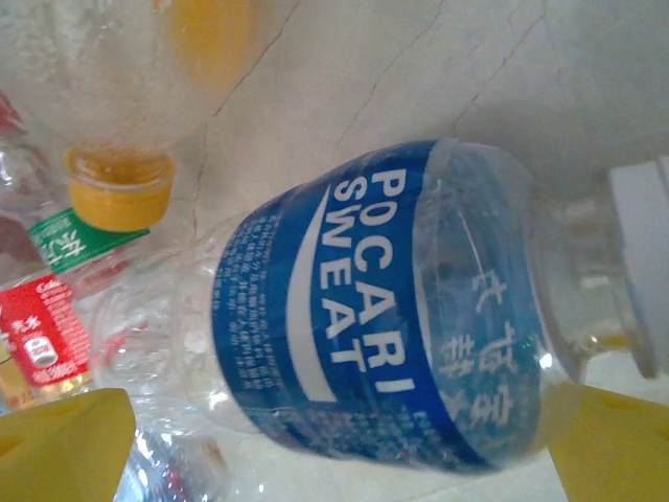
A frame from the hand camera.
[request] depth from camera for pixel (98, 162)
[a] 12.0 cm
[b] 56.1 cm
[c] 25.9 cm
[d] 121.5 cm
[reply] [a] 12.0 cm
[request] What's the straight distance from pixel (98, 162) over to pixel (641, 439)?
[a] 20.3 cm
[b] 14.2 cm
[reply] [b] 14.2 cm
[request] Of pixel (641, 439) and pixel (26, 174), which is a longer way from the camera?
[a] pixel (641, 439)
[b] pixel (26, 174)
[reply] [b] pixel (26, 174)
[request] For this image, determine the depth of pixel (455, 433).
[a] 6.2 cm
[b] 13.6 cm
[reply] [a] 6.2 cm
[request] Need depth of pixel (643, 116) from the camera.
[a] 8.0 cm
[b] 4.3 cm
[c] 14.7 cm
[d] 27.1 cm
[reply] [a] 8.0 cm
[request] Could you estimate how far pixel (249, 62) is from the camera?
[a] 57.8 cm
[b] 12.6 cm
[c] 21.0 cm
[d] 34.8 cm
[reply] [b] 12.6 cm
